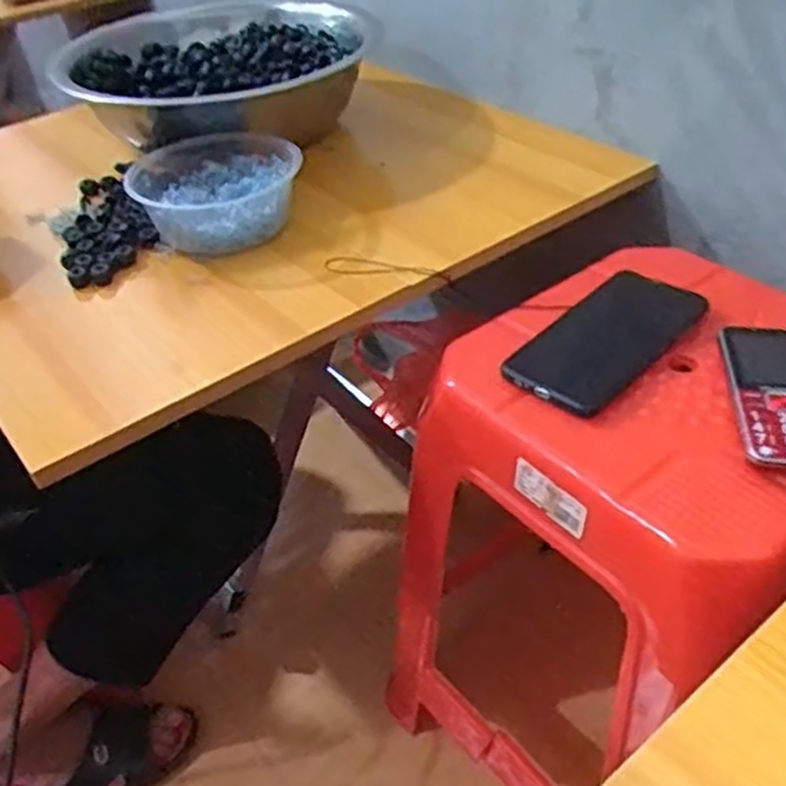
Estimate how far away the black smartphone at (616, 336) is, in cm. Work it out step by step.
Opposite edges: (502, 375), (707, 303)
Actual span parallel to the image plane ≈ 15.8 cm
Apparent span = √((707 − 502)² + (375 − 303)²) = 217 px
Focal length ≈ 800 px
Depth = focal length × actual span ÷ apparent span = 800 × 15.8 ÷ 217 = 58.2 cm
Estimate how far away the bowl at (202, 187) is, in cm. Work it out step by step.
Opposite edges: (124, 189), (302, 163)
Actual span parallel to the image plane ≈ 15.4 cm
Apparent span = √((302 − 124)² + (189 − 163)²) = 180 px
Depth = focal length × actual span ÷ apparent span = 800 × 15.4 ÷ 180 = 68.4 cm
